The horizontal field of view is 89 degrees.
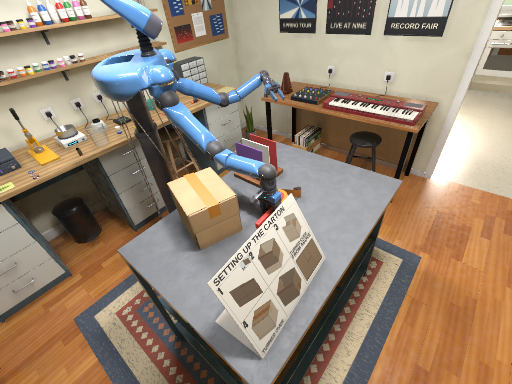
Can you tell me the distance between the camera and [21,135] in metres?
2.025

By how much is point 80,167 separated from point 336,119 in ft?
8.735

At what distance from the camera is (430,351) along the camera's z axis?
147.2 cm

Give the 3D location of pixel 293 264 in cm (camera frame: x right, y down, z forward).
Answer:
(12.7, 24.5, 87.9)

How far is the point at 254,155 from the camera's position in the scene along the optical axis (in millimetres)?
1318

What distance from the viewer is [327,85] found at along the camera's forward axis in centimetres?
281.4

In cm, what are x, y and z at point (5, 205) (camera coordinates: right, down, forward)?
(-155.7, 8.4, 161.5)

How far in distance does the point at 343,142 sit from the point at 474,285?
72.45 inches

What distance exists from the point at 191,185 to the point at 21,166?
4.969 ft

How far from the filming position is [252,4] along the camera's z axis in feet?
9.440

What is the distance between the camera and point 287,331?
2.655ft

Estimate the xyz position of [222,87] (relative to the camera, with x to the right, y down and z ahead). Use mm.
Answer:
(-359, -1119, 2781)

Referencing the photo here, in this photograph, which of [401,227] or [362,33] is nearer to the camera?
[401,227]

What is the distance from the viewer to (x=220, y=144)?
120.6 cm

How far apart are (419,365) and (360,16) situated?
2.625 meters

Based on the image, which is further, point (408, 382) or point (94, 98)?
point (94, 98)

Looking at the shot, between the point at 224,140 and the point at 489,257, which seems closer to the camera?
the point at 489,257

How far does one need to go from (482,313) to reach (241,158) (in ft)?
5.839

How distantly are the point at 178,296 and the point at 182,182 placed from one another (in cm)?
46.2

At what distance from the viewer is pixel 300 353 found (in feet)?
3.833

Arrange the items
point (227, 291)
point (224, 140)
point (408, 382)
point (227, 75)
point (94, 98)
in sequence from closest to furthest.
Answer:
point (227, 291), point (408, 382), point (94, 98), point (224, 140), point (227, 75)

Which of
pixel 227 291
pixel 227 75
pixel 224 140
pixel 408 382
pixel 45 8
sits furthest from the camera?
pixel 227 75

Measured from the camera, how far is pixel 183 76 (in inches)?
106.20
